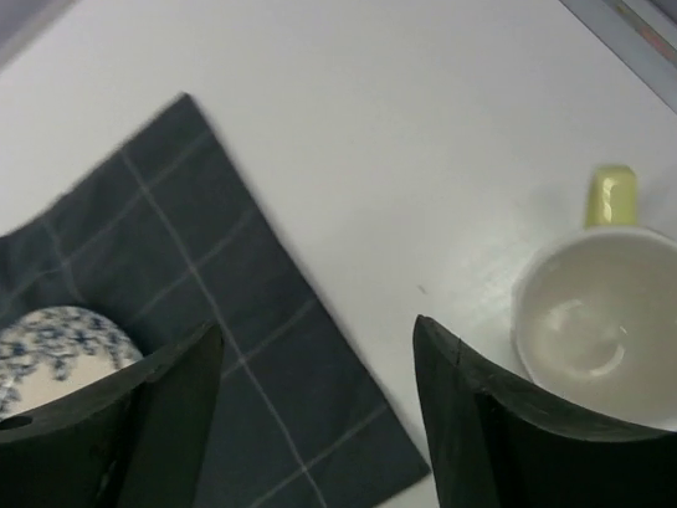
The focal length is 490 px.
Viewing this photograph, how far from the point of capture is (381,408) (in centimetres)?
32.1

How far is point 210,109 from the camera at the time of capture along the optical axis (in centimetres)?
41.9

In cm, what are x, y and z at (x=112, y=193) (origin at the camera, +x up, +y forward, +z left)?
(5.3, 42.6, 19.7)

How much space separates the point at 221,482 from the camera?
0.344 metres

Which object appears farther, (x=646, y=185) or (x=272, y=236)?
(x=272, y=236)

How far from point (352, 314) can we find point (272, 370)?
0.231 ft

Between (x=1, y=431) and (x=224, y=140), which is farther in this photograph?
(x=224, y=140)

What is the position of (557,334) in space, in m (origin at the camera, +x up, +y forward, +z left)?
(-0.050, 0.302, -0.135)

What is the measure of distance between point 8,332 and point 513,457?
0.461 meters

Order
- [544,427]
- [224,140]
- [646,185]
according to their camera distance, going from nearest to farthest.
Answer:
[544,427] → [646,185] → [224,140]

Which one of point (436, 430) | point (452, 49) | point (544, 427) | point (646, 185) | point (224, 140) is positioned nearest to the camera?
point (544, 427)

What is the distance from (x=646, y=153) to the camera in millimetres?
311

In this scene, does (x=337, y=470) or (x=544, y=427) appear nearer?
(x=544, y=427)

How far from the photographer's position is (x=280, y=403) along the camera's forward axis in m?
0.343

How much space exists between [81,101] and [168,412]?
460 mm

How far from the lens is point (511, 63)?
0.350 metres

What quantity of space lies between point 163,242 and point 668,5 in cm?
40.7

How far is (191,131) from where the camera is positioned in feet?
1.363

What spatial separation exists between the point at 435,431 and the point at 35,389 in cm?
40.4

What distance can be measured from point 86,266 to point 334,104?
24.9 centimetres

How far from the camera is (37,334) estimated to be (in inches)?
16.08

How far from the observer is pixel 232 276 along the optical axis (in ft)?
1.231

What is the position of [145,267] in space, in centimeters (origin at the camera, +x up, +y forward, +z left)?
(-1.1, 40.0, 15.8)
